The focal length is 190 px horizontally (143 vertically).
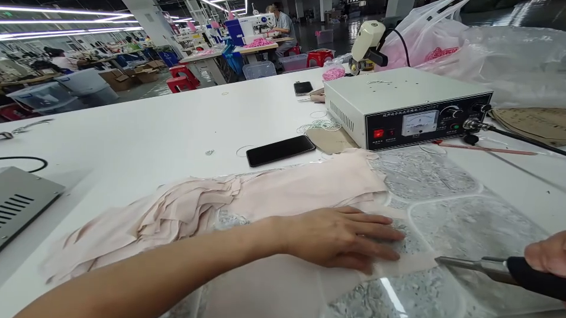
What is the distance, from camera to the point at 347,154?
15.79 inches

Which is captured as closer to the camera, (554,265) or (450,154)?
(554,265)

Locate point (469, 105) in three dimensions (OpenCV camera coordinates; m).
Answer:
(0.381, -0.146, 0.345)

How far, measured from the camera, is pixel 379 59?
23.34 inches

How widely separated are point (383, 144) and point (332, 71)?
24.73 inches

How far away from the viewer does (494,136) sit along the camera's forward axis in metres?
0.390

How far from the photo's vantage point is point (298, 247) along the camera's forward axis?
0.715 feet

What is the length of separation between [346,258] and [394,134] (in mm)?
304

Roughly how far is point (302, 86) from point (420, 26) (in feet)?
1.627

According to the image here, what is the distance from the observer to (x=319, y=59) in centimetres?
299.6

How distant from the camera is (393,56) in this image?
0.657 m

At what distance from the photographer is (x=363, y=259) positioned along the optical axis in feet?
0.765

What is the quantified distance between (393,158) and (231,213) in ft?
1.131

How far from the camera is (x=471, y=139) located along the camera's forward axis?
1.236 ft

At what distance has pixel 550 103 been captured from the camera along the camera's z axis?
15.07 inches

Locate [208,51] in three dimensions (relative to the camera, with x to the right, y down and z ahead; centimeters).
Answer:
(-111.3, -216.7, 265.7)

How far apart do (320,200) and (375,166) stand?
0.148 metres

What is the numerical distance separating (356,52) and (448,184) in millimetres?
745

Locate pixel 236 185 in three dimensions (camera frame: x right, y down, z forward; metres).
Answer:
(-0.090, 0.066, 0.383)

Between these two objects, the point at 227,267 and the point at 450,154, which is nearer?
the point at 227,267

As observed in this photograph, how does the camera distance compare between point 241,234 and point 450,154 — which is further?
point 450,154
